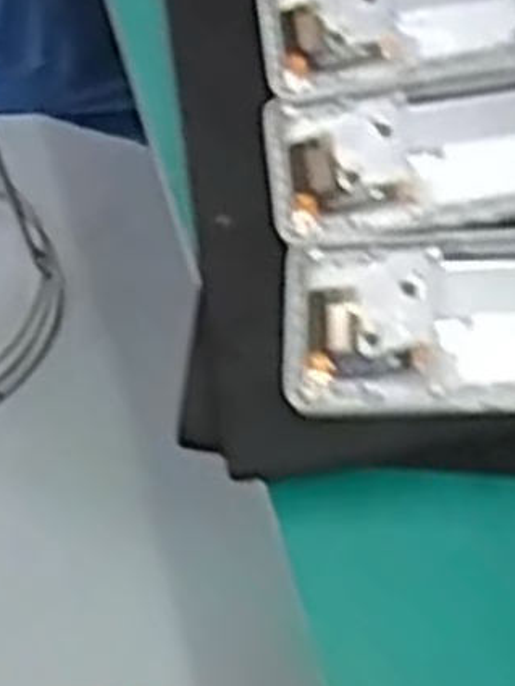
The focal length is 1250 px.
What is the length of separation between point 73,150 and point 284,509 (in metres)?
0.928

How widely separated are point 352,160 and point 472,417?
0.131m

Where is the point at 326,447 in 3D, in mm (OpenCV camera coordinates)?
(28, 42, 501)

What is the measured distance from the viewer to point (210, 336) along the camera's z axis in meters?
0.533

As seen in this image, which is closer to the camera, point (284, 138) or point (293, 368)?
point (293, 368)

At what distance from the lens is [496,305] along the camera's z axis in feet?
1.683

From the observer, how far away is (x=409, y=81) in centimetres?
56.5

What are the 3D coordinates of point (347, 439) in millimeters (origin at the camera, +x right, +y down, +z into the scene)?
(36, 39, 499)

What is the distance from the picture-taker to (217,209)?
1.840ft

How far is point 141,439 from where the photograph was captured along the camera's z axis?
1.541 m

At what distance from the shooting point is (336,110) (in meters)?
0.567

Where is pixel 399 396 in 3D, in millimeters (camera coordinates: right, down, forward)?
(57, 21, 497)

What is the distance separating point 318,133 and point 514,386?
15.2 cm

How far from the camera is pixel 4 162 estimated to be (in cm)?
133.6

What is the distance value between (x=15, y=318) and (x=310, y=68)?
2.646ft

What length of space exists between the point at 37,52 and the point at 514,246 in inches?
18.76

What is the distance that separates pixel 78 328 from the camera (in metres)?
1.484

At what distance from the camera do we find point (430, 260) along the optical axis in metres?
0.525

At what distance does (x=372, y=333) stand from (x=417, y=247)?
0.148ft
